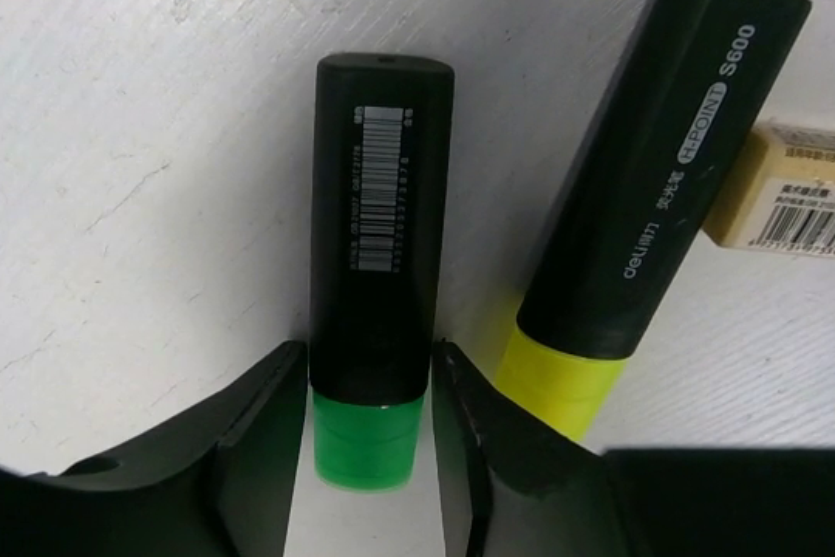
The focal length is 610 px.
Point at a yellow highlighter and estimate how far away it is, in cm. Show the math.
Location: (648, 187)
Edges: (582, 165), (699, 224)
Size in pixels = sqrt((699 - 582)^2 + (224 - 165)^2) = 131 px
True size ≈ 2.5 cm
Depth = focal length * true size / size in pixels = 610 * 2.5 / 131 = 11.6 cm
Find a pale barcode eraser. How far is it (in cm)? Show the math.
Location: (811, 195)
Edges: (796, 254), (809, 130)
Size in pixels = sqrt((809 - 796)^2 + (254 - 130)^2) = 125 px
True size ≈ 2.3 cm
Depth = focal length * true size / size in pixels = 610 * 2.3 / 125 = 11.2 cm
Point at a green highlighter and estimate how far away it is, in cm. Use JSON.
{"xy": [378, 249], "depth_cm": 11.7}
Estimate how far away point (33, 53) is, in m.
0.11
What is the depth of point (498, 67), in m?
0.11
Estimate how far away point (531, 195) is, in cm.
12.5
